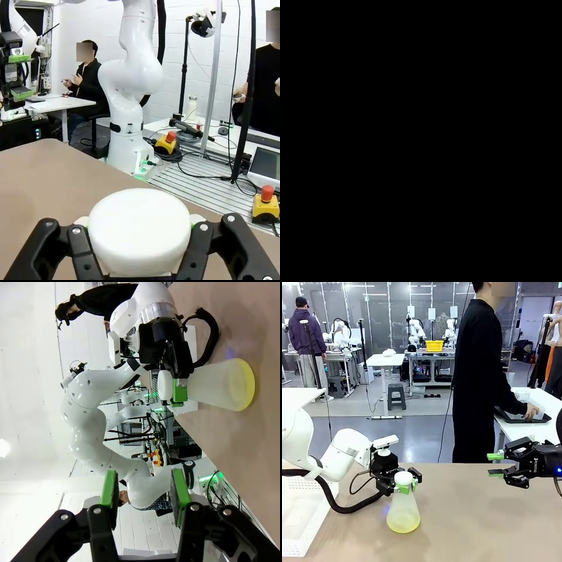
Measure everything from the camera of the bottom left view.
Q1. So how far is the surface at (178, 497) from the surface at (76, 501)? [m]
A1. approximately 3.82 meters

Q2. what is distance of the surface at (76, 501) to the camera
[m]
A2. approximately 3.48 meters

Q3. Can you tell how far the surface at (168, 302) is from the camera? [m]
A3. approximately 0.40 meters

Q4. So how far is the surface at (37, 421) from the surface at (176, 301)? [m]
A4. approximately 4.53 meters

Q5. camera-to-surface at (37, 421) minus camera-to-surface at (176, 301)? [m]
A5. approximately 3.76 meters

Q6. Estimate the distance from the camera to the surface at (27, 488). [m]
A6. approximately 3.79 meters

